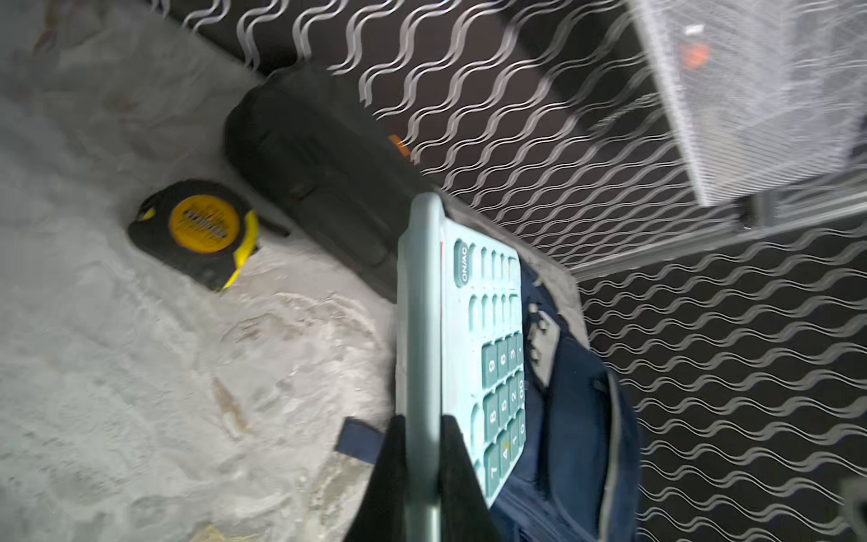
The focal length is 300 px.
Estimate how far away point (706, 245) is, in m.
0.721
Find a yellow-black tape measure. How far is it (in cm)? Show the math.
Location: (197, 232)
Edges: (174, 268), (224, 184)
Size in the image = sqrt((224 - 174)^2 + (268 - 184)^2) = 98 px
True size ≈ 7.3 cm
Depth = focal length * true size / size in the image = 300 * 7.3 / 98 = 22.3 cm
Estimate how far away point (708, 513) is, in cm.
61.2
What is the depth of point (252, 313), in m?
0.262
